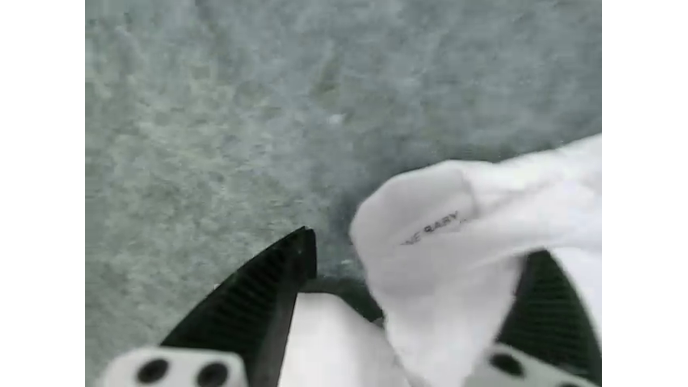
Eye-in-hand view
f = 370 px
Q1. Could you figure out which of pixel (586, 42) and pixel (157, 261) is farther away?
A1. Pixel (157, 261).

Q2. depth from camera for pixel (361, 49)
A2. About 9.8 centimetres.

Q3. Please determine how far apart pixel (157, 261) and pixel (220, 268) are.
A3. About 2.6 centimetres.

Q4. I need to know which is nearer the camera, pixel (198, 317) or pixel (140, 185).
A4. Pixel (198, 317).

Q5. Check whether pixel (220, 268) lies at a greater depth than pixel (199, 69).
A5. Yes.

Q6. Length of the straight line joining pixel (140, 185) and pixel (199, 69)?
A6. About 5.0 centimetres.

